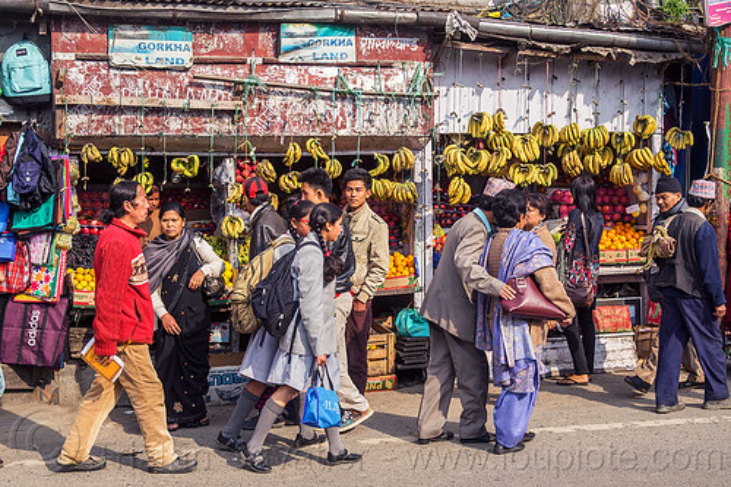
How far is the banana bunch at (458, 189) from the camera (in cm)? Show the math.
Endpoints: (458, 176), (458, 205)
True span ≈ 32.3 cm
Span in the image = 205 - 176 = 29 px
Focal length ≈ 810 px
Distance from the camera = focal length × true span / span in the image = 810 × 32.3 / 29 = 902.2 cm
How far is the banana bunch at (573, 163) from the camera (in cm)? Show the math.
Endpoints: (572, 150), (572, 177)
True span ≈ 33.0 cm
Span in the image = 177 - 150 = 27 px
Distance from the camera = focal length × true span / span in the image = 810 × 33.0 / 27 = 990.0 cm
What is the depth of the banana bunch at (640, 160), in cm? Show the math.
Endpoints: (626, 158), (653, 158)
True span ≈ 33.1 cm
Span in the image = 653 - 626 = 27 px
Distance from the camera = focal length × true span / span in the image = 810 × 33.1 / 27 = 993.0 cm
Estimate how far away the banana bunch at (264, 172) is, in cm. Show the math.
Endpoints: (267, 159), (267, 182)
True span ≈ 24.9 cm
Span in the image = 182 - 159 = 23 px
Distance from the camera = focal length × true span / span in the image = 810 × 24.9 / 23 = 876.9 cm
